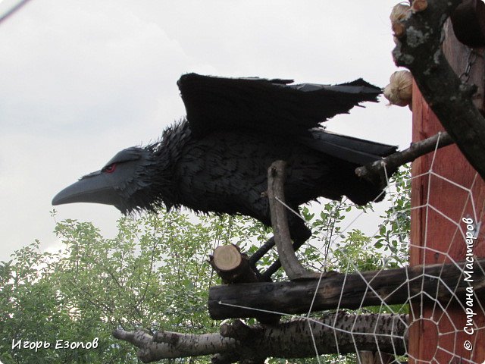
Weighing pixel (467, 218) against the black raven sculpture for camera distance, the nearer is pixel (467, 218).
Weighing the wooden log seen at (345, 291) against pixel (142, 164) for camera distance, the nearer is the wooden log seen at (345, 291).
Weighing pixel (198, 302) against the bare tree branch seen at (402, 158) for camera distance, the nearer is the bare tree branch seen at (402, 158).
